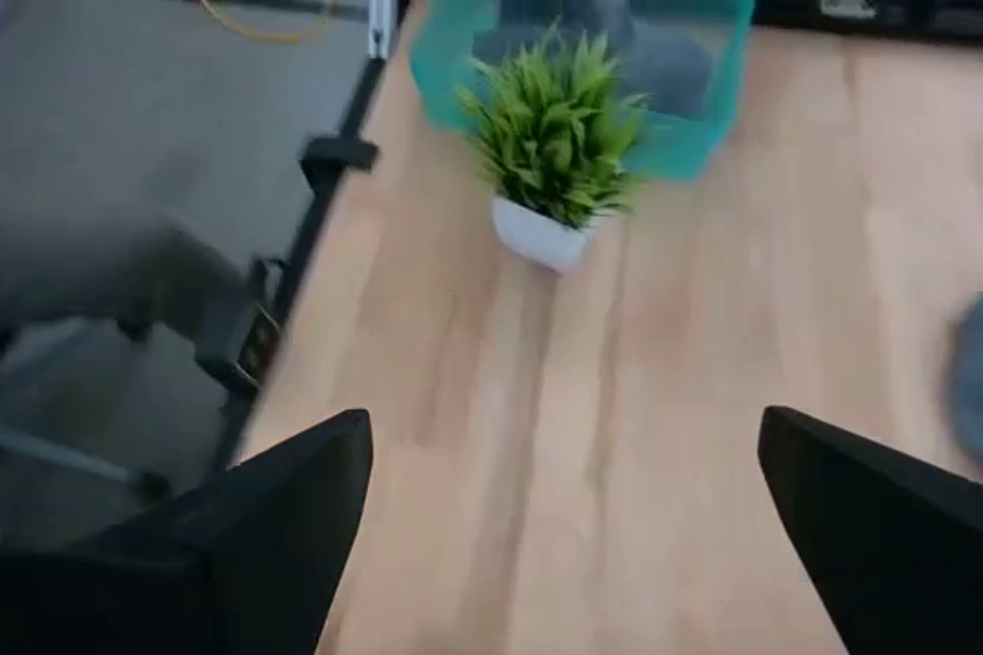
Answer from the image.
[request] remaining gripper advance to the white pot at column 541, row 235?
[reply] That'd be 30.4 cm.
